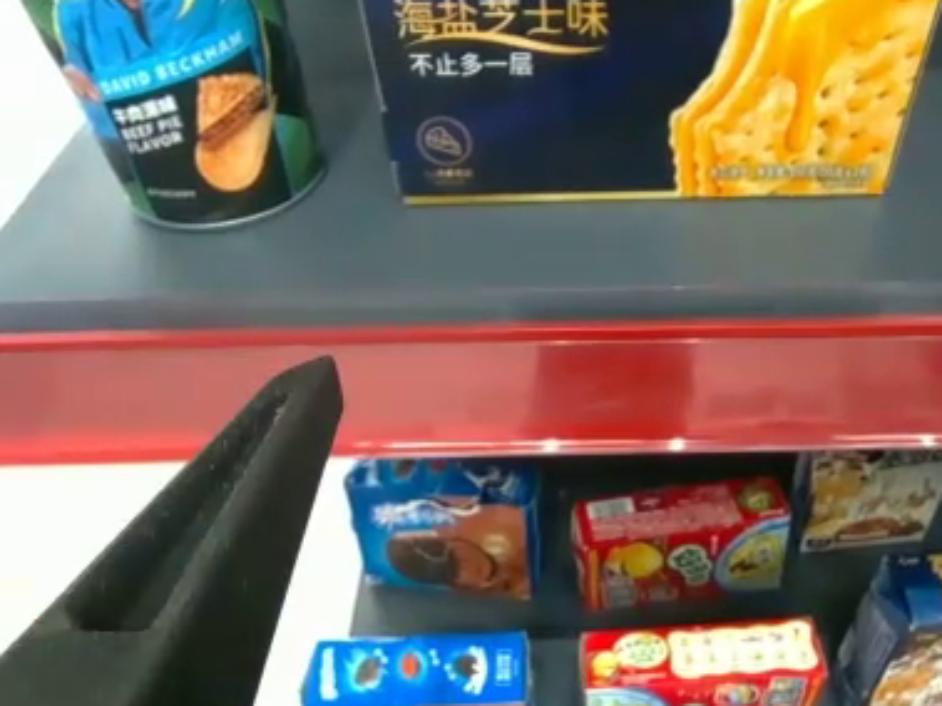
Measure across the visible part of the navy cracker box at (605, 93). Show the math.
True size ≈ 17.4 cm
Endpoints: (381, 93), (913, 93)
Size in pixels = 913 - 381 = 532 px
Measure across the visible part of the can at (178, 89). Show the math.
True size ≈ 6.6 cm
Endpoints: (86, 114), (297, 58)
Size in pixels = sqrt((297 - 86)^2 + (114 - 58)^2) = 218 px
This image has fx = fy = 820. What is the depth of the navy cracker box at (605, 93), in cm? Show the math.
Distance from the camera = focal length * true size / size in pixels = 820 * 17.4 / 532 = 26.8 cm
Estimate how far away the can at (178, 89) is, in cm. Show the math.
Distance from the camera = focal length * true size / size in pixels = 820 * 6.6 / 218 = 24.8 cm
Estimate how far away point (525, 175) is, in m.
0.277
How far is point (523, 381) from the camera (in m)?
0.251
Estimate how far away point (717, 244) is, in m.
0.271
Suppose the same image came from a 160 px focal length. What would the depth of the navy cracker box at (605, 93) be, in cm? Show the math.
Distance from the camera = focal length * true size / size in pixels = 160 * 17.4 / 532 = 5.2 cm
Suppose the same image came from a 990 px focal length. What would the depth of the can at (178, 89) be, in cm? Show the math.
Distance from the camera = focal length * true size / size in pixels = 990 * 6.6 / 218 = 30.0 cm
